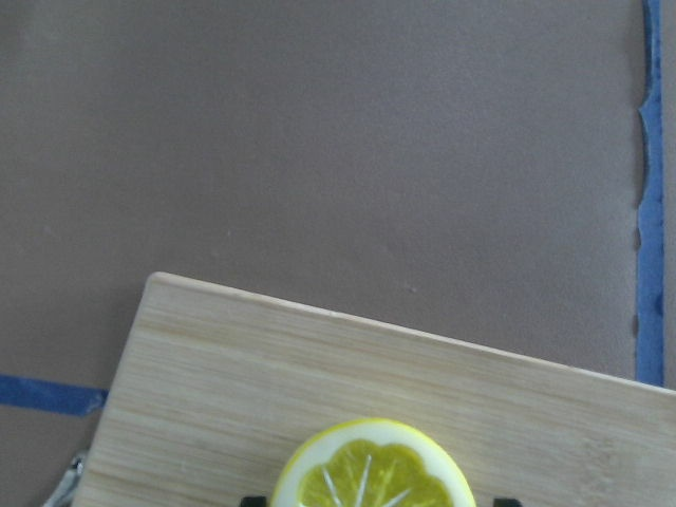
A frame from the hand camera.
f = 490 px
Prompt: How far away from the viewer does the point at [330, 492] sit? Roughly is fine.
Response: Around 5 in

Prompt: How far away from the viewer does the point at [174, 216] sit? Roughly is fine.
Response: Around 8 in

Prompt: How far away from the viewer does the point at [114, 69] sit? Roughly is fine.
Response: Around 8 in

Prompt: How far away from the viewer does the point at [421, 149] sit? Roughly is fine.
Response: Around 8 in

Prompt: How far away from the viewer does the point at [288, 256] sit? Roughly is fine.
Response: Around 7 in

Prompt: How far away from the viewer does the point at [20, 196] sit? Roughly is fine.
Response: Around 8 in

